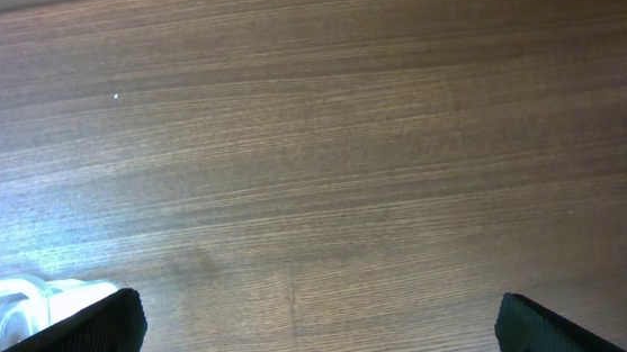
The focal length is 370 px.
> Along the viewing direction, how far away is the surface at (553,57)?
331 millimeters.
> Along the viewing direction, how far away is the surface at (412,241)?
304 millimeters.
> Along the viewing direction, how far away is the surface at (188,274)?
304 millimeters.
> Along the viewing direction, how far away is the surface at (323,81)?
331 millimeters.
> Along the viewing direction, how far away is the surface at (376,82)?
330 millimeters.
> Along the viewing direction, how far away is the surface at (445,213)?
308 millimeters.
